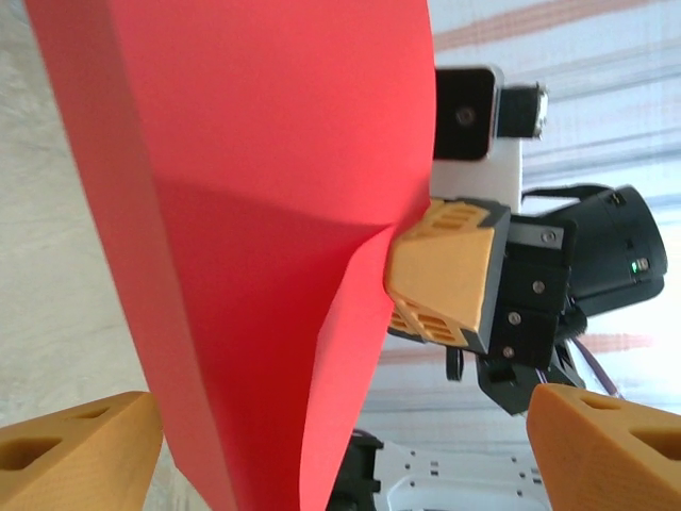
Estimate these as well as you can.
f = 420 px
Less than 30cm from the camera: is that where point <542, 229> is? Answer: yep
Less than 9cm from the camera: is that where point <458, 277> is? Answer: nope
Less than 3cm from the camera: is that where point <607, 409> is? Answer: nope
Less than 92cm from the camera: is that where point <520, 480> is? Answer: yep
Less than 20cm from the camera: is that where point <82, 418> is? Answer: yep
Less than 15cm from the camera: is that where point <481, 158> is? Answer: nope
